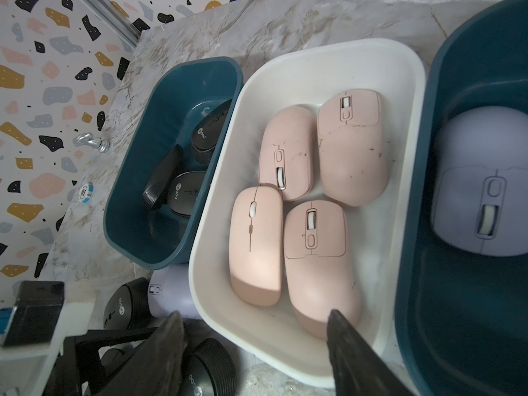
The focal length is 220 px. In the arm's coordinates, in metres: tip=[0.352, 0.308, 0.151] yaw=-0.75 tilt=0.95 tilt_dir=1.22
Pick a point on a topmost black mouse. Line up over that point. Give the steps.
Topmost black mouse: at (206, 132)
Where the gripper would land: (316, 310)
Offset right in the picture ≈ -0.123 m
Offset up in the picture ≈ 0.194 m
Picture right, in the arm's axes = (cos(yaw), sin(yaw)) = (cos(-0.75), sin(-0.75)) = (0.732, -0.682)
Picture up, in the arm's axes = (-sin(yaw), cos(yaw)) = (0.682, 0.732)
Move = offset right × picture right + offset up × picture up = -0.123 × (0.732, -0.682) + 0.194 × (0.682, 0.732) = (0.042, 0.226) m
Target = tip + move = (0.352, 0.308) + (0.042, 0.226) = (0.394, 0.534) m
Distance to move = √(0.042² + 0.226²) = 0.230 m
Lined up to begin with (within 0.02 m)? 0.230 ≥ 0.02, so no
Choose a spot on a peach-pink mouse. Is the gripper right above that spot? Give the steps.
Peach-pink mouse: at (320, 281)
Where the gripper would land: (316, 310)
Offset right in the picture ≈ 0.007 m
Offset up in the picture ≈ 0.020 m
Picture right, in the arm's axes = (cos(yaw), sin(yaw)) = (cos(-0.75), sin(-0.75)) = (0.732, -0.682)
Picture up, in the arm's axes = (-sin(yaw), cos(yaw)) = (0.682, 0.732)
Move = offset right × picture right + offset up × picture up = 0.007 × (0.732, -0.682) + 0.020 × (0.682, 0.732) = (0.019, 0.010) m
Target = tip + move = (0.352, 0.308) + (0.019, 0.010) = (0.371, 0.318) m
Distance to move = √(0.019² + 0.010²) = 0.021 m
Lined up (within 0.02 m)? 0.021 ≥ 0.02, so no
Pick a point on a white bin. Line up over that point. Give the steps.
White bin: at (303, 77)
Where the gripper would land: (316, 310)
Offset right in the picture ≈ 0.012 m (measured in the arm's xy plane; from this camera angle, the point appears left of the landing spot)
Offset up in the picture ≈ 0.208 m
Picture right, in the arm's axes = (cos(yaw), sin(yaw)) = (cos(-0.75), sin(-0.75)) = (0.732, -0.682)
Picture up, in the arm's axes = (-sin(yaw), cos(yaw)) = (0.682, 0.732)
Move = offset right × picture right + offset up × picture up = 0.012 × (0.732, -0.682) + 0.208 × (0.682, 0.732) = (0.151, 0.144) m
Target = tip + move = (0.352, 0.308) + (0.151, 0.144) = (0.503, 0.452) m
Distance to move = √(0.151² + 0.144²) = 0.209 m
Lined up to begin with (within 0.02 m)? 0.209 ≥ 0.02, so no
